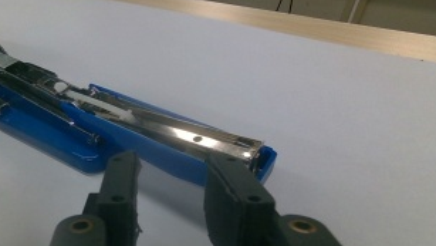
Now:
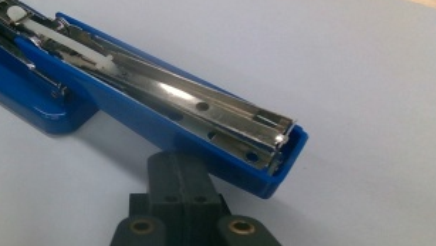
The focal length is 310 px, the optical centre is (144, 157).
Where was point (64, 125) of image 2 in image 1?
[97, 165]
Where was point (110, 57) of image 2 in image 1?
[129, 111]
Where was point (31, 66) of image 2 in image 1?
[72, 122]
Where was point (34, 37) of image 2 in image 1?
[74, 101]
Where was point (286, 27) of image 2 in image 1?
[270, 81]
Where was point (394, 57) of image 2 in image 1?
[362, 97]
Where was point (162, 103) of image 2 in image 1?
[168, 138]
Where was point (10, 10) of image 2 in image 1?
[56, 85]
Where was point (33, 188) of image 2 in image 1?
[74, 213]
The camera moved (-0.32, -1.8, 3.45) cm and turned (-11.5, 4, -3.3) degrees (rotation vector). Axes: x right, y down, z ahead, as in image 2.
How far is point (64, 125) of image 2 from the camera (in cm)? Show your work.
In image 1: (97, 165)
Lens distortion: small
Without the rotation = (97, 165) rotated by (11.5, -4, 3.3) degrees = (75, 98)
Disparity in y = 98 - 125 = -27 px
Pixels from centre = 98 - 157 = -59 px
Depth = (focal length · move down - pixels from centre · move ahead) / disparity = (310 · (-1.8) - (-59) · 3.45) / (-27) = (-558 - (-203.55)) / (-27) = -354.45 / (-27) = 13.1 cm
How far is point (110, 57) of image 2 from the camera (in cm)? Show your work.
In image 1: (129, 111)
Lens distortion: small
Without the rotation = (129, 111) rotated by (11.5, -4, 3.3) degrees = (110, 43)
Disparity in y = 43 - 57 = -14 px
Pixels from centre = 43 - 157 = -114 px
Depth = (focal length · move down - pixels from centre · move ahead) / disparity = (310 · (-1.8) - (-114) · 3.45) / (-14) = (-558 - (-393.3)) / (-14) = -164.7 / (-14) = 11.8 cm
